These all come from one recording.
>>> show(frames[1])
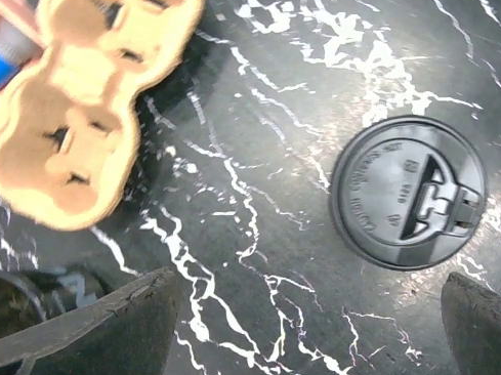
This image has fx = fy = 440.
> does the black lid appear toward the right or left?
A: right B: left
A
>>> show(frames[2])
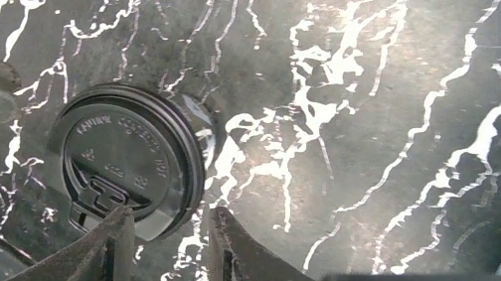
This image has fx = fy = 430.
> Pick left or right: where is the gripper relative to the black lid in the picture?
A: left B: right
B
